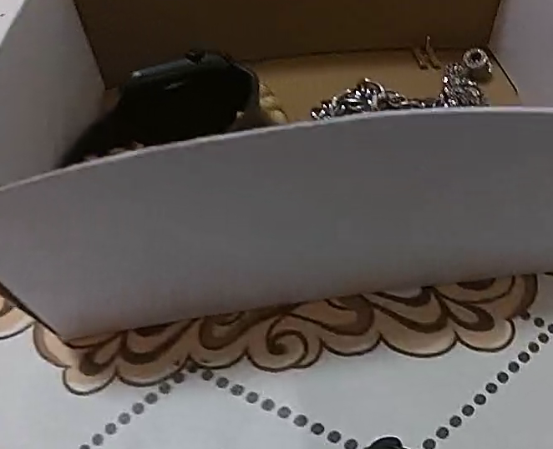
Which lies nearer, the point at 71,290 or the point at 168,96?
the point at 71,290

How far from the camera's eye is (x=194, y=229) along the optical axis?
0.355ft

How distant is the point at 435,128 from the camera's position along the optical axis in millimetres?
91

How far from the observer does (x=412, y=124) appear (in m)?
0.090

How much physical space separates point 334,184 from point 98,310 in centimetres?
7.3

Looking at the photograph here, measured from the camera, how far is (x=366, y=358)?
13.5 cm

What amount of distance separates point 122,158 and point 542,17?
0.516 feet

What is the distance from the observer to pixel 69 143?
165mm

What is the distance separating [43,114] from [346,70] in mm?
116

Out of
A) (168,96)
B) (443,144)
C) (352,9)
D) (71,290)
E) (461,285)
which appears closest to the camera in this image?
(443,144)

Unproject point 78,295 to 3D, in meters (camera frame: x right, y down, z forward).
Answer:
(-0.051, 0.016, 0.123)

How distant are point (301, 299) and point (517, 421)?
70 mm

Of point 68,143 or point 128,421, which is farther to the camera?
point 68,143

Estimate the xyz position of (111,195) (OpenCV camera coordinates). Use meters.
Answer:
(-0.031, -0.007, 0.095)

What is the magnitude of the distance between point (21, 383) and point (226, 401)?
67 mm

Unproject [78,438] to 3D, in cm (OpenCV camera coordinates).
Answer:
(-5.8, 5.7, 12.8)

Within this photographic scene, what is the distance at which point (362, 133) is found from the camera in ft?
0.295

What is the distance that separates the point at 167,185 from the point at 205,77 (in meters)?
0.082

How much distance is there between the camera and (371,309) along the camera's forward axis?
0.470 ft

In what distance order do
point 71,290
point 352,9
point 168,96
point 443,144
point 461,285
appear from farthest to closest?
point 352,9 > point 168,96 > point 461,285 > point 71,290 > point 443,144

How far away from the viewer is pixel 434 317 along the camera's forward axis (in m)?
0.140

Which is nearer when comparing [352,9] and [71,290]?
[71,290]

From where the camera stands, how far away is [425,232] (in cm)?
12.1
